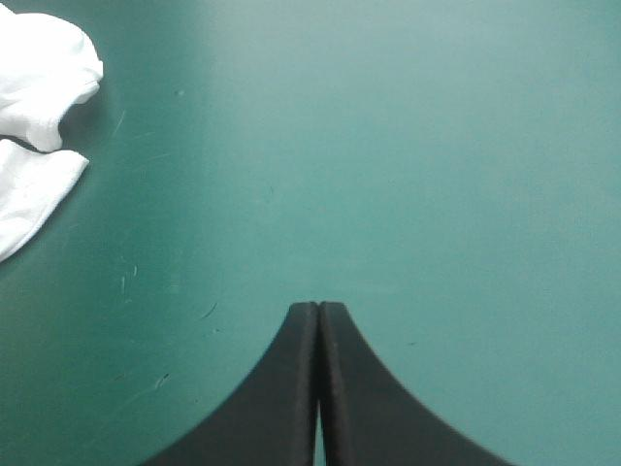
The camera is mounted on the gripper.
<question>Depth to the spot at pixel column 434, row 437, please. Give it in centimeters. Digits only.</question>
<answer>7</answer>
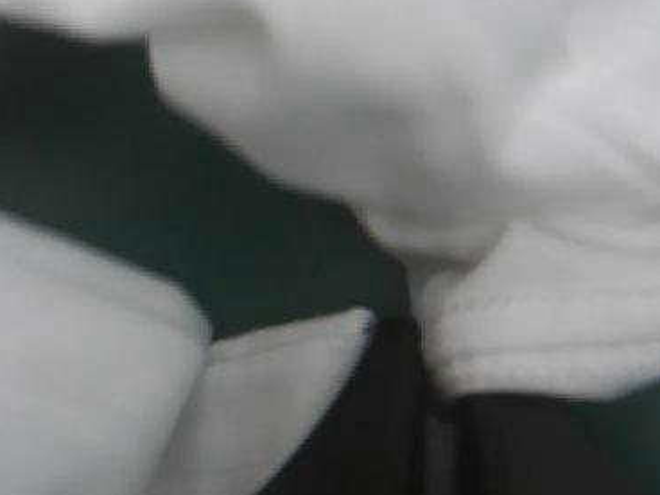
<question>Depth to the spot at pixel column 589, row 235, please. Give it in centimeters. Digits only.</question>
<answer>10</answer>
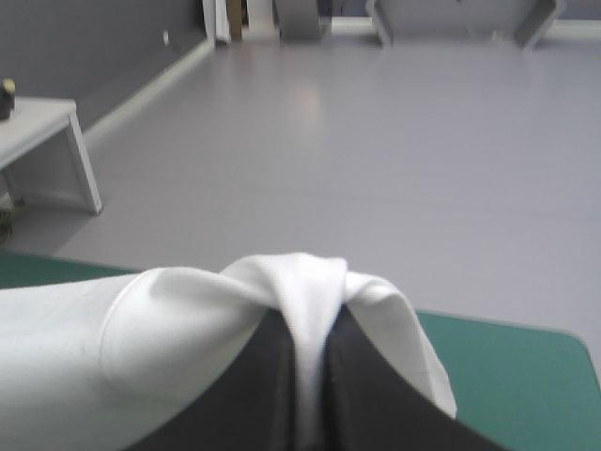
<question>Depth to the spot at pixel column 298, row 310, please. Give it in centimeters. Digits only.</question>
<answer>10</answer>
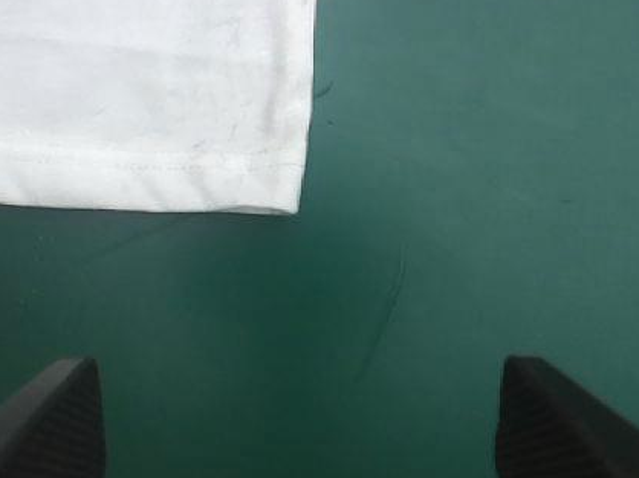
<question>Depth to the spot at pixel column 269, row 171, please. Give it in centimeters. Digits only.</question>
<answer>25</answer>
